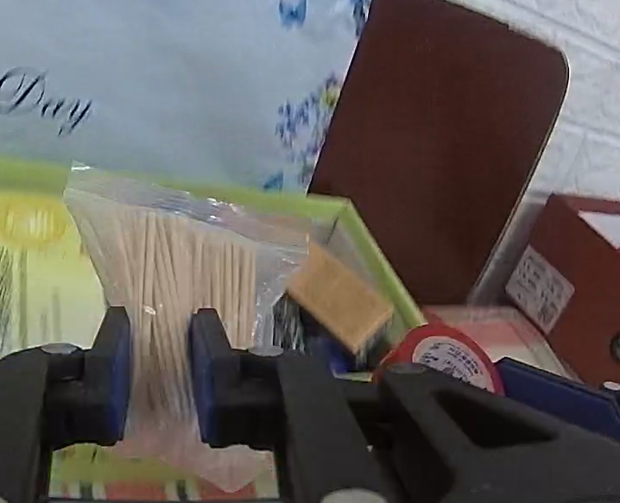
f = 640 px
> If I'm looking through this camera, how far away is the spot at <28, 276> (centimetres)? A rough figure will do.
27 cm
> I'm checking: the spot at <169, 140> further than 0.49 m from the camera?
No
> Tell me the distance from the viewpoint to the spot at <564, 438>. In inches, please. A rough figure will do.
3 in
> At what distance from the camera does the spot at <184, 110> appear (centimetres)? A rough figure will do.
36 cm
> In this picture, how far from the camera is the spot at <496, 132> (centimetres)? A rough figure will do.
48 cm
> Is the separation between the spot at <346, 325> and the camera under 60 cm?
Yes
